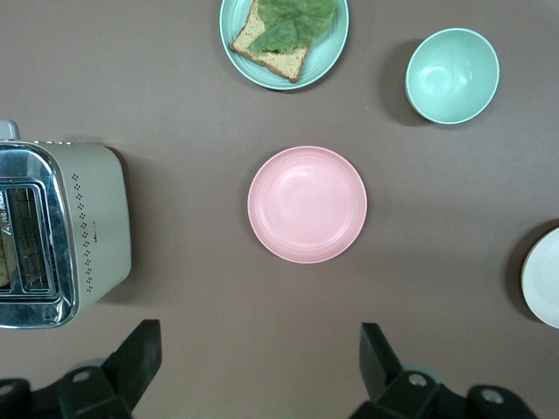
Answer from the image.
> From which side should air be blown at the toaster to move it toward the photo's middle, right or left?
left
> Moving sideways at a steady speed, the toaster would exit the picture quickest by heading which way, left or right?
left
